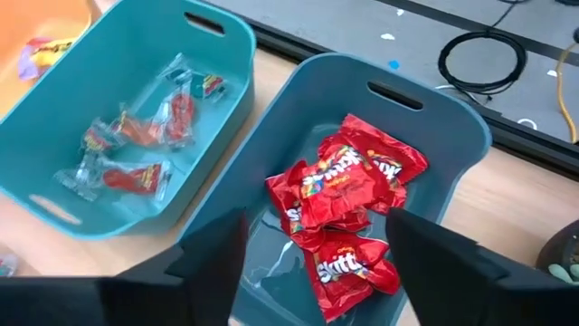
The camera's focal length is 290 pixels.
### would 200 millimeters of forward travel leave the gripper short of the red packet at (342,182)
nope

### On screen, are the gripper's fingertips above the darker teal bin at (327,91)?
nope

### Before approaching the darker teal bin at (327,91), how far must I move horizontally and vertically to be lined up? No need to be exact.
right by 21 millimeters; up by 26 millimeters

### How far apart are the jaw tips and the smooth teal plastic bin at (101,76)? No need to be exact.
~265 millimeters

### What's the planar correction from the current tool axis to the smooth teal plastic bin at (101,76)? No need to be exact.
left by 185 millimeters; up by 38 millimeters

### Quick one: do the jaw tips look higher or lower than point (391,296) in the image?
higher

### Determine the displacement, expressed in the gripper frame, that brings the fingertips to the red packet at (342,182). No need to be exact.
right by 32 millimeters; down by 41 millimeters; forward by 122 millimeters

